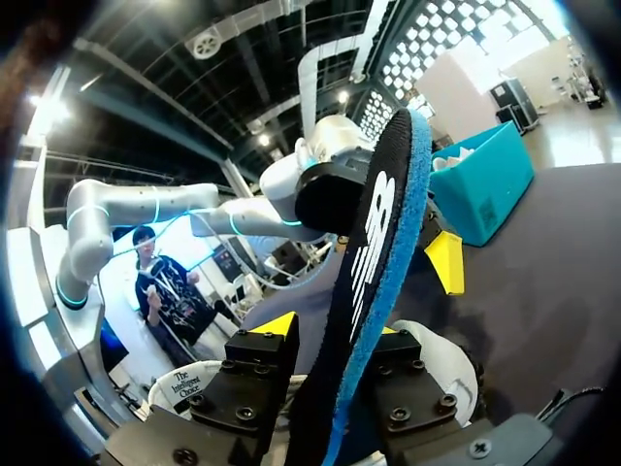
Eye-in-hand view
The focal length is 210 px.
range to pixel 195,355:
60.8 inches
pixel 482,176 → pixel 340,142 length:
9.4 inches
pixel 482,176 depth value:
9.8 inches
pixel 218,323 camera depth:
50.5 inches
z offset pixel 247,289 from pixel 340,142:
126.6 inches
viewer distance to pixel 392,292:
2.1 inches
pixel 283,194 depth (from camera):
13.0 inches
